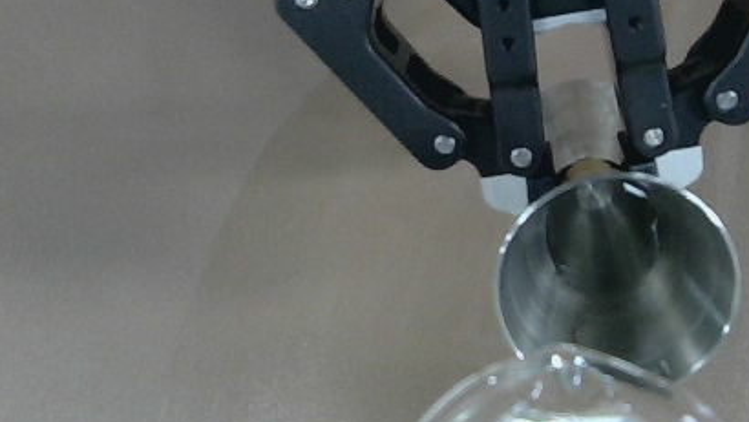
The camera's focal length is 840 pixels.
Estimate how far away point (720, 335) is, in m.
0.16
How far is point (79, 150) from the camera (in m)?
0.36
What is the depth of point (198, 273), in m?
0.36
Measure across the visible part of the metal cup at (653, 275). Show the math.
Actual size ≈ 4.6 cm
Endpoints: (500, 252), (739, 289)
Size in the image = √((739 - 500)² + (289 - 252)²) = 242 px
